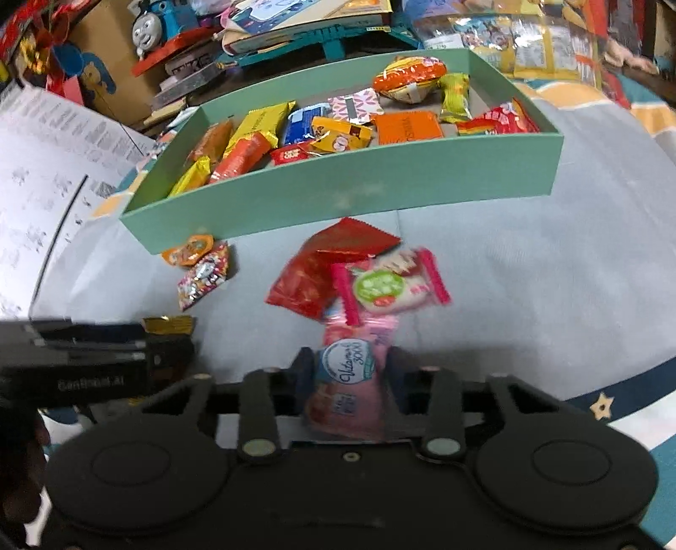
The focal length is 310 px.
The spot at pixel (475, 330) — depth?
17 centimetres
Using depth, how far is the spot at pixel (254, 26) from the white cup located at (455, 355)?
I don't see the white cup anywhere in the frame.
Locate a pink-edged candy pack with one point.
(388, 286)
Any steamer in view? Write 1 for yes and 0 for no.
0
How far does the spot at pixel (616, 247) lie from the point of view of this shot?
17 centimetres
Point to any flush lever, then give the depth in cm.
I can't see the flush lever here.
